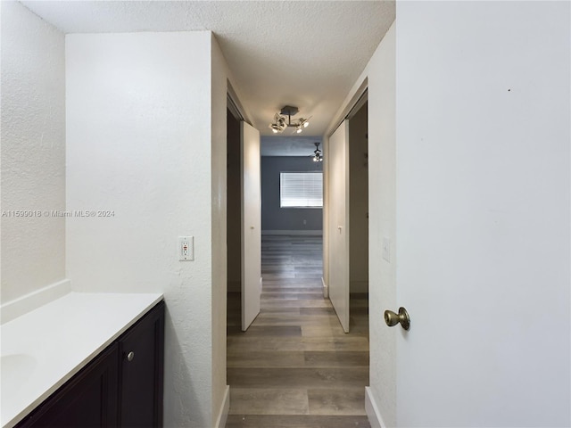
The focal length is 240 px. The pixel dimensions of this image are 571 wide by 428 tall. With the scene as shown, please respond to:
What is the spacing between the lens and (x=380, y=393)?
1406 mm

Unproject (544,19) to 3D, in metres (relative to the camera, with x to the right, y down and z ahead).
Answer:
(0.38, -0.28, 0.36)

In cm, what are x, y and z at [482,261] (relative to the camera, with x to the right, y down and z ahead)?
(37, 9, 47)

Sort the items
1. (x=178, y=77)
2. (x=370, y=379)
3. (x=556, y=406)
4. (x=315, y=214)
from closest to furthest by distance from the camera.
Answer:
(x=556, y=406), (x=178, y=77), (x=370, y=379), (x=315, y=214)

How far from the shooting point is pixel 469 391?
488 mm

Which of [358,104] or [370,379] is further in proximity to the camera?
[358,104]

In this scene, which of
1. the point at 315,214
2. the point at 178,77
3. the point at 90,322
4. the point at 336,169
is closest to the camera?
the point at 90,322

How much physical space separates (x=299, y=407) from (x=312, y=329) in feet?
3.23

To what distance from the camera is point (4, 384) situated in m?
0.70

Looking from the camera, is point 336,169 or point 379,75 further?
point 336,169

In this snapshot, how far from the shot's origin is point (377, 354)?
1.46m

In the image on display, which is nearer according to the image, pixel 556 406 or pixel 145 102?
pixel 556 406

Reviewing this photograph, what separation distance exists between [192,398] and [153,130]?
4.65ft

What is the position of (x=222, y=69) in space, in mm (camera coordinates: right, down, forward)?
(-380, -871, 1481)

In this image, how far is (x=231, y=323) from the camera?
2.68m

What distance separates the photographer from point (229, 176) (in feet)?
12.5

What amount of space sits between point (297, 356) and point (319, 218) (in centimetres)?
635

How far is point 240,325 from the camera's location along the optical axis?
8.64 ft

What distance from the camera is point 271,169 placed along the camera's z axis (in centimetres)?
813

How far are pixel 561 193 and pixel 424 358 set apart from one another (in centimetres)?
51

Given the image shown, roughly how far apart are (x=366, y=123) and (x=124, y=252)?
10.8ft

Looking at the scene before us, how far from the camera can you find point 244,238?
2.46 meters

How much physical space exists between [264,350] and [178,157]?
1.81m
